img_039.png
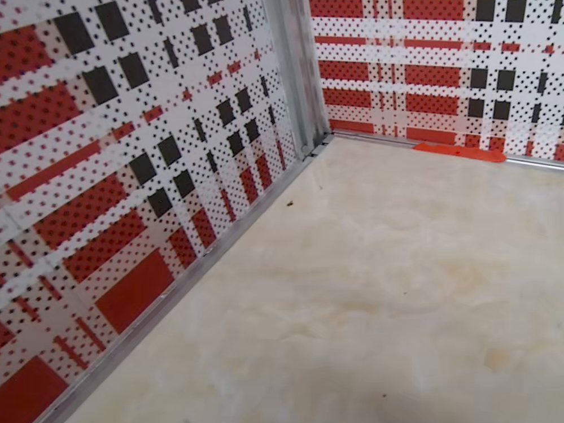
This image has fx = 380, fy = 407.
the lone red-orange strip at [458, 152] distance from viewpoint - 43.9 cm
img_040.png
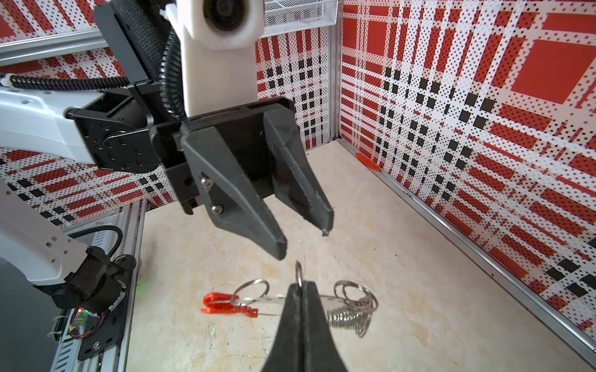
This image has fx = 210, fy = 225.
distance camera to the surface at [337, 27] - 65.3 cm
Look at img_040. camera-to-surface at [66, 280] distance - 34.7 cm
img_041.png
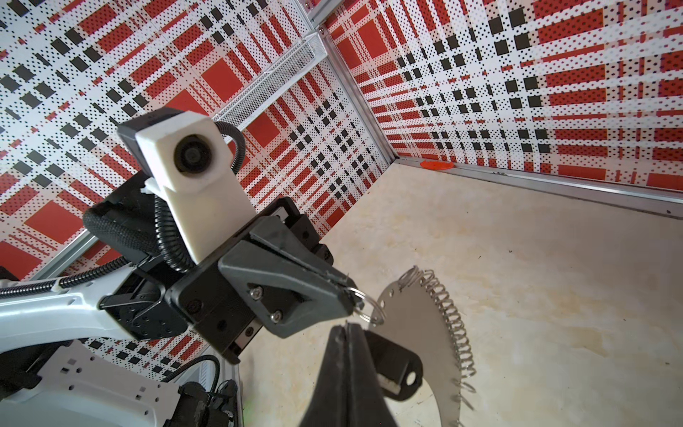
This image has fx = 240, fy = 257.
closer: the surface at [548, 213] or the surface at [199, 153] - the surface at [199, 153]
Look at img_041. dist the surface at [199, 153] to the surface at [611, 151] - 57.2 cm
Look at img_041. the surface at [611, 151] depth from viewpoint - 38.5 cm
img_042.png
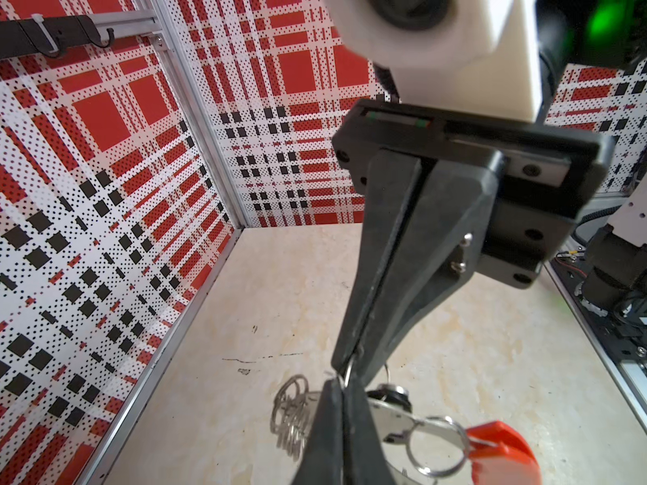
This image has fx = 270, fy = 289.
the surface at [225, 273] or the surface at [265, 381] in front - the surface at [265, 381]
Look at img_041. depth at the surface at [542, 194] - 44.1 cm
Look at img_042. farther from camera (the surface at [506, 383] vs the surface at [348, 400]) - the surface at [506, 383]
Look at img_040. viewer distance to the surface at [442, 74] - 44.4 cm
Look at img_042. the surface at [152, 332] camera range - 57.2 cm
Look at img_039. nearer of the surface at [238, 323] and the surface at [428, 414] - the surface at [428, 414]
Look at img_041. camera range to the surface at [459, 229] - 49.5 cm
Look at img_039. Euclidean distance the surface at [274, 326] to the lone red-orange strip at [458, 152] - 30.4 cm
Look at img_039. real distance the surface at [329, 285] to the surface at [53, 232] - 20.3 cm
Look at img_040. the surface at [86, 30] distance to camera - 44.5 cm
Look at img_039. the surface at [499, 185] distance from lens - 35.7 cm
